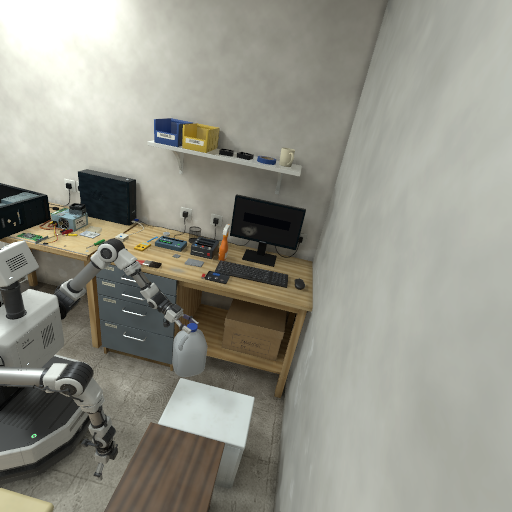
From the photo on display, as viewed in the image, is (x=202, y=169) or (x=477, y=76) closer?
(x=477, y=76)

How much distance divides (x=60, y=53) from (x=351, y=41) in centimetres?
171.4

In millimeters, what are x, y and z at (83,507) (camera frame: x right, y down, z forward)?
(-771, 1124, 1364)

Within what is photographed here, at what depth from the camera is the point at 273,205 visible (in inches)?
74.46

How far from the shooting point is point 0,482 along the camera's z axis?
1350 mm

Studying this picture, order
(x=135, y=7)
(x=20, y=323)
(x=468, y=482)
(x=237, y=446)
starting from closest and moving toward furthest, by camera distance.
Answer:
(x=468, y=482) → (x=20, y=323) → (x=237, y=446) → (x=135, y=7)

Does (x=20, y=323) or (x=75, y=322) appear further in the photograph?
(x=75, y=322)

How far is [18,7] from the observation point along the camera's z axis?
1.789 m

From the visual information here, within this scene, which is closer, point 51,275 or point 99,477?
point 99,477

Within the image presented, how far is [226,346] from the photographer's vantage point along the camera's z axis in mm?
2075

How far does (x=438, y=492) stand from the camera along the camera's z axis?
364mm

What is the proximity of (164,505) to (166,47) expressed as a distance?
85.78 inches

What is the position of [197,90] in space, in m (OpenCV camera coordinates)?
(-0.349, -0.988, 1.823)

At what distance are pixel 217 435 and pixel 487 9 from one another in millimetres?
1580

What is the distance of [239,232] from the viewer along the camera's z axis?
6.585ft

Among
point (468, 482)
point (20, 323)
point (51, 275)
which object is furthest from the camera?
point (51, 275)

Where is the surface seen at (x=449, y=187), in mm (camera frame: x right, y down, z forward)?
(317, -112, 500)

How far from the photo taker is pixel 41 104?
2.013 metres

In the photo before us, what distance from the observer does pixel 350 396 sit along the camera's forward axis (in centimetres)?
74.9

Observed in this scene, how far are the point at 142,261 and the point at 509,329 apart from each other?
1.718 m

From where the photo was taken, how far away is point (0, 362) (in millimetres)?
1101

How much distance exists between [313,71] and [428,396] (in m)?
1.751

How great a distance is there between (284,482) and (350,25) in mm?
2236
